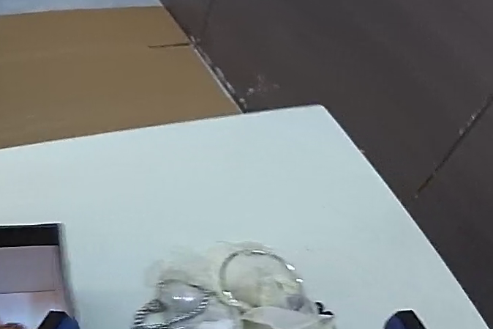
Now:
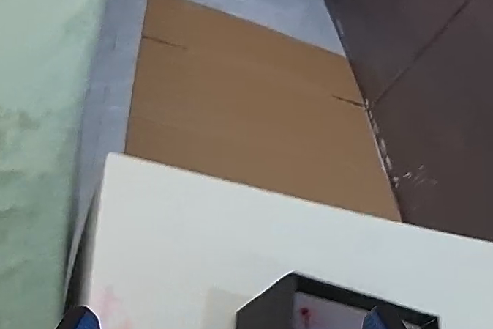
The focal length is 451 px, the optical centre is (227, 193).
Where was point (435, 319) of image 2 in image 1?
[56, 229]
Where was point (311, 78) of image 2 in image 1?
[128, 39]
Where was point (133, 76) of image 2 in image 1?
out of view
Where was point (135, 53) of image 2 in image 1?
out of view
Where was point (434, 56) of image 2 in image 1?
out of view
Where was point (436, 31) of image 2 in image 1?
out of view
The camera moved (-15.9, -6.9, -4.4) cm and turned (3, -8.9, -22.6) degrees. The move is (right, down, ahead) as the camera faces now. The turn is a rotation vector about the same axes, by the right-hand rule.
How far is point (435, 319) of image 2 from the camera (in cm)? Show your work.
Same point in image 1: (56, 229)
Lens distortion: too large to triangulate
Estimated depth ≈ 22.6 cm
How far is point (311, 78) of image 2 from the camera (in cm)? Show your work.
Same point in image 1: (128, 39)
Lens distortion: too large to triangulate
Estimated depth ≈ 122.2 cm
